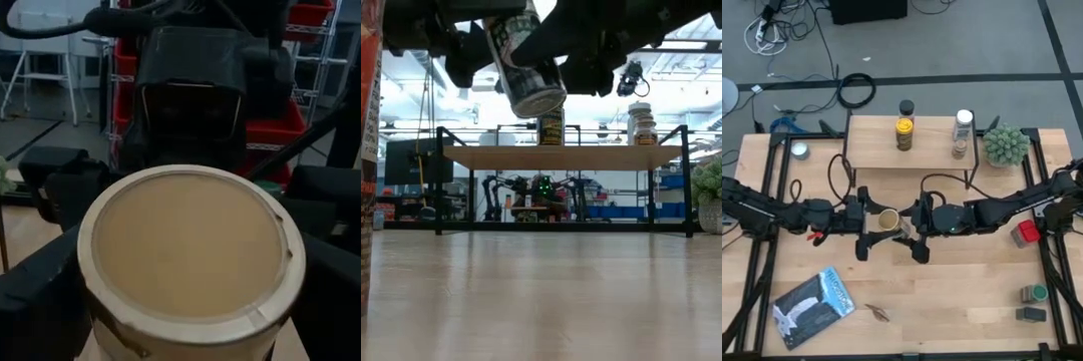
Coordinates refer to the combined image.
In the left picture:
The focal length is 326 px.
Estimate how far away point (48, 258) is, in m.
0.079
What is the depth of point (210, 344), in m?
0.065
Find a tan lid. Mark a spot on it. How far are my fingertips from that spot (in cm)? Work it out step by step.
Where the fingertips would meet: pixel (189, 240), depth ≈ 11.0 cm
Tan lid: pixel (186, 250), depth ≈ 8.6 cm
Ahead = object depth - fingertip depth = 8.6 - 11.0 = -2.4 cm
Right of the fingertips ≈ -0.3 cm
Down from the fingertips ≈ -0.1 cm
Total distance = sqrt(ahead^2 + right^2 + down^2) = sqrt((-2.4)^2 + (-0.3)^2 + (-0.1)^2) = 2.4 cm
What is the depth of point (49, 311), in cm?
6.7
